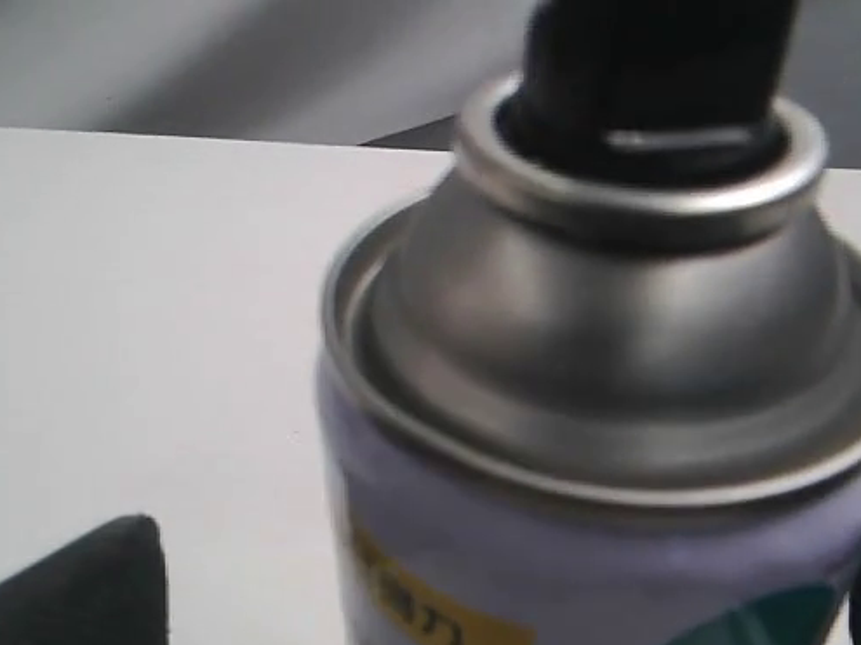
Operator: Compared with the right side of the image, does the left side show more or less of the black nozzle?
Robot: less
Operator: Is the claim 'the black nozzle is not on the right side of the photo' correct?
Robot: no
